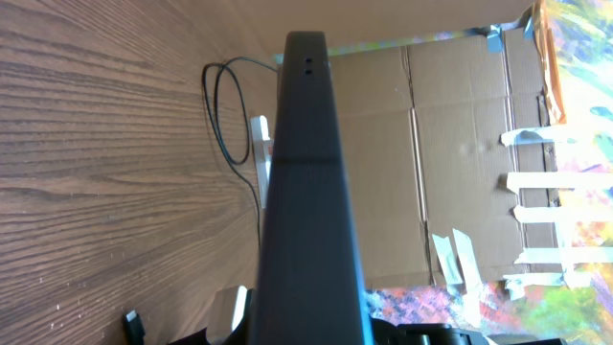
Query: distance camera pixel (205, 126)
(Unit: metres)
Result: 0.454 metres.
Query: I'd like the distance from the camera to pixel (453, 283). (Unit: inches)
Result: 41.6 inches.
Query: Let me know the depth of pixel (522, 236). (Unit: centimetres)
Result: 102.8 centimetres.
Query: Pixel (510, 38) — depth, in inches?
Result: 39.3 inches.
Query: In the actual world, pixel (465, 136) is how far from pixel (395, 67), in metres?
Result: 0.331 metres.
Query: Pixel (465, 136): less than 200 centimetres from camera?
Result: Yes.
